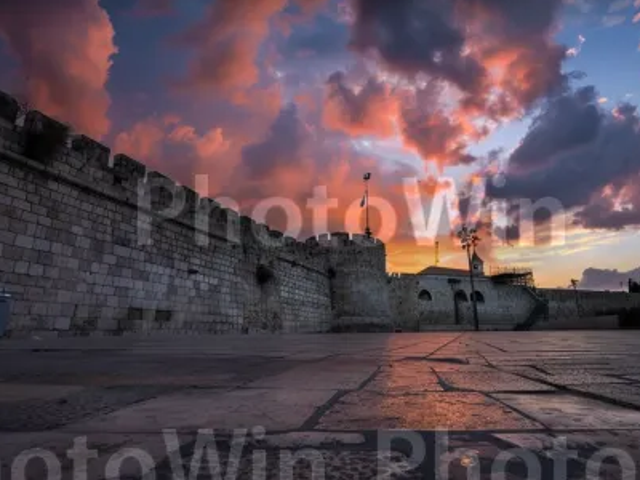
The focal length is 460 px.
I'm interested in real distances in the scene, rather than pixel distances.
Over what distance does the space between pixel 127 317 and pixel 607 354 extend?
32.0 ft

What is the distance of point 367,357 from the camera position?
12.4 ft

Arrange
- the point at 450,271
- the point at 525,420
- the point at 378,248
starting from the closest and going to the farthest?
the point at 525,420 → the point at 378,248 → the point at 450,271

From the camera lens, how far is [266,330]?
16.9 meters

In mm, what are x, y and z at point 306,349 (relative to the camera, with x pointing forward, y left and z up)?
(5070, 129, -1183)

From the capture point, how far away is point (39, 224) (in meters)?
8.93

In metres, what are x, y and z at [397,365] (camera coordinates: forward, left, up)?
(3.00, -0.52, -0.81)

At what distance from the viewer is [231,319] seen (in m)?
14.9

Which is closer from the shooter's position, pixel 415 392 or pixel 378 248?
pixel 415 392

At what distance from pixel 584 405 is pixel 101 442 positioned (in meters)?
1.38

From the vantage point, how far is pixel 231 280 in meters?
15.1

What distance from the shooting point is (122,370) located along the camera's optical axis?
2.71m

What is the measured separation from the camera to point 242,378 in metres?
2.29

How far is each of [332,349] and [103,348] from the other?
95.3 inches

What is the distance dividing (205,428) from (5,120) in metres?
9.31

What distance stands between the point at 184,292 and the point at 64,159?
478 cm

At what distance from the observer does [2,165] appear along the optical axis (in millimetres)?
8363

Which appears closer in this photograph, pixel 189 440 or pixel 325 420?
pixel 189 440

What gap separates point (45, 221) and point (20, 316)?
1820mm

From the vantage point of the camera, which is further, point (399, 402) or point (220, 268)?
point (220, 268)

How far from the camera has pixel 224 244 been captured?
49.1 feet

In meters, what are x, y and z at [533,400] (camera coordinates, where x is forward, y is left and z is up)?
(1.55, -0.74, -0.55)

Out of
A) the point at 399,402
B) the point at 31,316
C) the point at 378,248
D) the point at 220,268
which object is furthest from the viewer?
the point at 378,248
